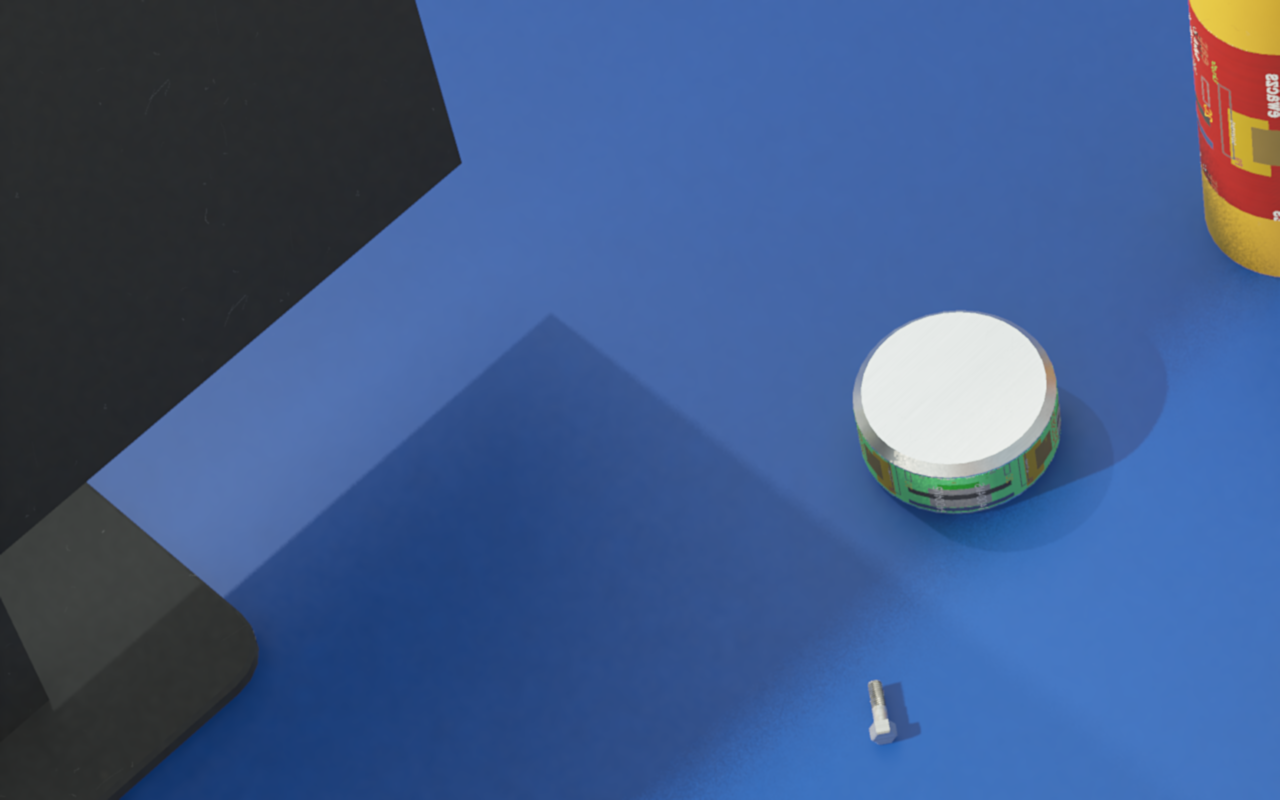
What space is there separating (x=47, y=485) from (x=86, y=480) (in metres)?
0.022

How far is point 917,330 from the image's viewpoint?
1931 mm

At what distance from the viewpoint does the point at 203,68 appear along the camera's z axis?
5.922 feet

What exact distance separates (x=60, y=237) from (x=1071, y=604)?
0.438m

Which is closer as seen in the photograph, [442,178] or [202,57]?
[202,57]

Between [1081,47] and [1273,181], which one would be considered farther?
[1081,47]

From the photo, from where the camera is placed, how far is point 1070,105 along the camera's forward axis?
2.033 meters

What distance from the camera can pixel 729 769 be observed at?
73.30 inches

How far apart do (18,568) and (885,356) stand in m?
0.380

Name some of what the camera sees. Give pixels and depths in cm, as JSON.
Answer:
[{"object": "can", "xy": [957, 411], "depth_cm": 190.4}]

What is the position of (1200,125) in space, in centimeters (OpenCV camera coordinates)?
(23.4, -11.5, 192.3)

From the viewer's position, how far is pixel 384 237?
6.714ft

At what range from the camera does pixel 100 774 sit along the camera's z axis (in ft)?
6.210

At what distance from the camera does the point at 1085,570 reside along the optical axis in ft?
6.207

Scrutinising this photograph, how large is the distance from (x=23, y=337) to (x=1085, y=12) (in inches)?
20.80

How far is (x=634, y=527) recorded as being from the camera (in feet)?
6.355

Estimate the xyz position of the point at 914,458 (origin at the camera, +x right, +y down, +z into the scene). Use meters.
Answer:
(0.113, 0.024, 1.894)
